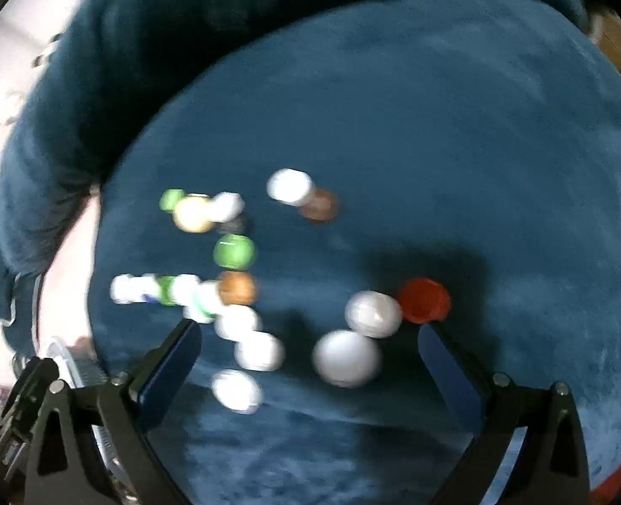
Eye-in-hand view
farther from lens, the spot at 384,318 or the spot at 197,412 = the spot at 197,412
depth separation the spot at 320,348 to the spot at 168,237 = 0.112 m
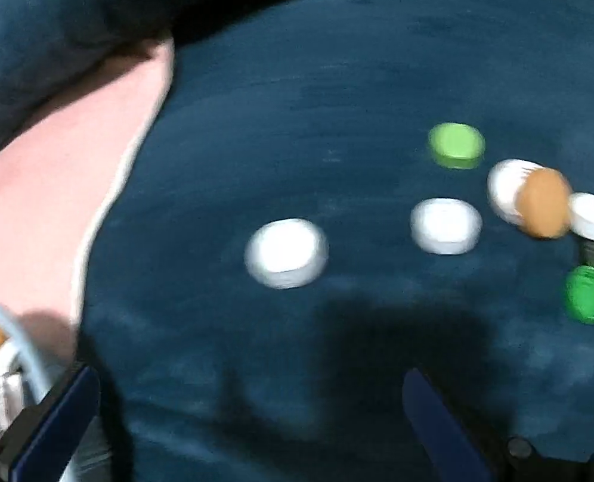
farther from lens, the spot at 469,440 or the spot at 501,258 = the spot at 501,258
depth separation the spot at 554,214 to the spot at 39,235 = 0.153 m
